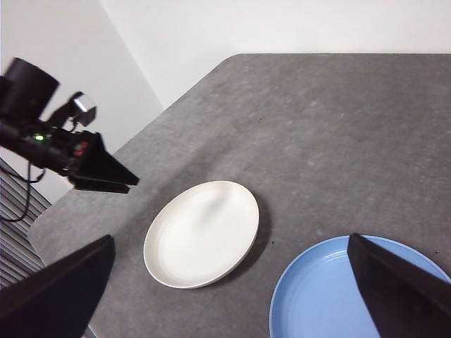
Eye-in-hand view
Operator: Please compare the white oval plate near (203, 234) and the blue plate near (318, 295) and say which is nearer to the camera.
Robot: the blue plate
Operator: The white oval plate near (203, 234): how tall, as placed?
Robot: 0.019 m
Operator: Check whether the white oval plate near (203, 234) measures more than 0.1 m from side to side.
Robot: yes
